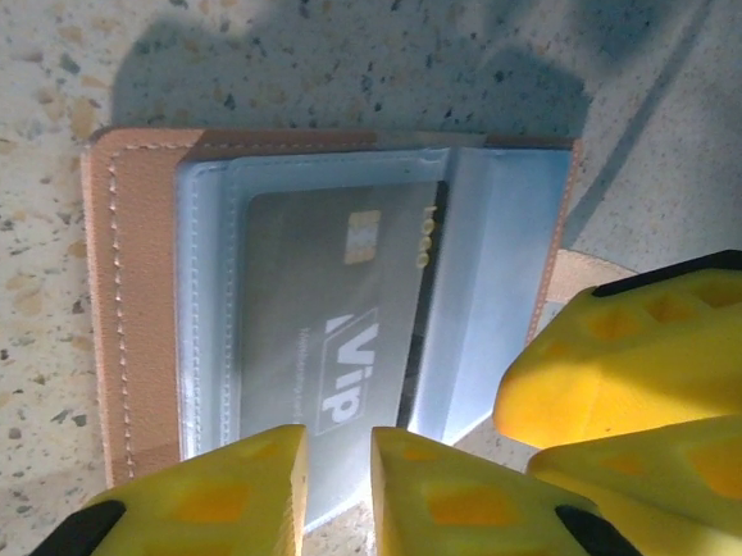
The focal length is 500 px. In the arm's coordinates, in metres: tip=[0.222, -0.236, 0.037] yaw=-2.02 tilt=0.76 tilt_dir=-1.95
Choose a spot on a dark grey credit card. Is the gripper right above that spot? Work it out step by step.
Dark grey credit card: at (319, 309)
Going straight down, the gripper lands at: (282, 408)
Gap right in the picture ≈ 0.011 m
Gap up in the picture ≈ 0.020 m
Picture right, in the arm's axes = (cos(yaw), sin(yaw)) = (cos(-2.02), sin(-2.02)) = (-0.434, -0.901)
Picture up, in the arm's axes = (-sin(yaw), cos(yaw)) = (0.901, -0.434)
Move = gap right × picture right + gap up × picture up = 0.011 × (-0.434, -0.901) + 0.020 × (0.901, -0.434) = (0.013, -0.019) m
New position = tip + move = (0.222, -0.236) + (0.013, -0.019) = (0.235, -0.255) m
Distance to move = √(0.013² + (-0.019)²) = 0.023 m
Lined up (within 0.02 m)? 0.023 ≥ 0.02, so no
